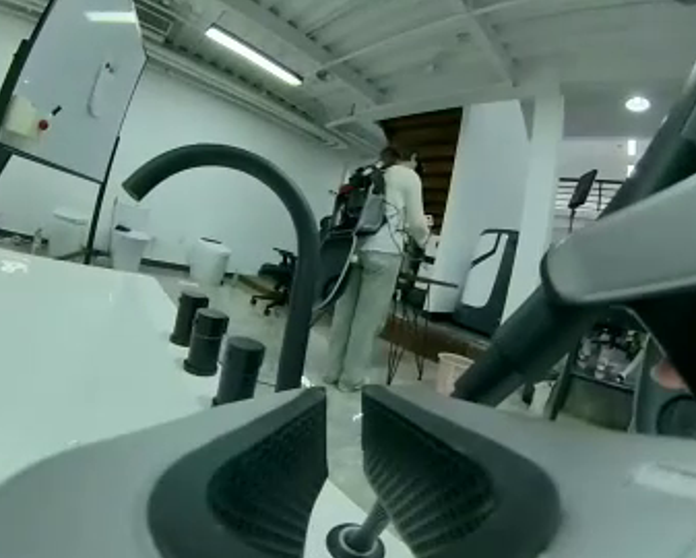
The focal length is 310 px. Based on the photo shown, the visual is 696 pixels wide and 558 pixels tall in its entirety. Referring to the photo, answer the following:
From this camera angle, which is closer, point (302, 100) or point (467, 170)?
point (467, 170)

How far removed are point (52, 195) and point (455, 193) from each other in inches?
172.53

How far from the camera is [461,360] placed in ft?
6.916

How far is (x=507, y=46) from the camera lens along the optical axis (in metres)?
2.175

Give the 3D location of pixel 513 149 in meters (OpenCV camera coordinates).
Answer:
(1.918, -1.443, 3.155)

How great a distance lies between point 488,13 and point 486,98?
37.68 inches

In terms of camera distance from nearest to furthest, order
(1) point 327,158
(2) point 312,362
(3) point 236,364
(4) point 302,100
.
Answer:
(3) point 236,364 < (2) point 312,362 < (4) point 302,100 < (1) point 327,158

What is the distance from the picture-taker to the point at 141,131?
3.062 meters

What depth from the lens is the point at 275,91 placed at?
395.2cm

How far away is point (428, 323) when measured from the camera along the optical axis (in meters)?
3.035

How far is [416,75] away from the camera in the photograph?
301.0 cm

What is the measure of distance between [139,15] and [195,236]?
8.954 feet

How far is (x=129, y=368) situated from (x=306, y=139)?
16.070 feet

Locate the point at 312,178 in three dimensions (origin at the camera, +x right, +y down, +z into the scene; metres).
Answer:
(-0.573, -1.635, 4.880)

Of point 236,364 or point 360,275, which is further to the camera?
point 360,275

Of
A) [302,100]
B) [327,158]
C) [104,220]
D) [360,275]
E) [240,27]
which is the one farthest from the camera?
[327,158]

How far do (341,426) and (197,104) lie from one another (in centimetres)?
406.2

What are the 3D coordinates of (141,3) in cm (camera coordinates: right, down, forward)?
(-204.7, -265.6, 199.1)

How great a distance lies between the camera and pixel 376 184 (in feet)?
5.385

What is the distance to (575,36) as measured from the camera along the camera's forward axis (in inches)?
69.37

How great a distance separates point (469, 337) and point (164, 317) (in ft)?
8.799

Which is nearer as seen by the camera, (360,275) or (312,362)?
(360,275)

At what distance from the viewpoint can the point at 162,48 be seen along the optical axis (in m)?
2.641
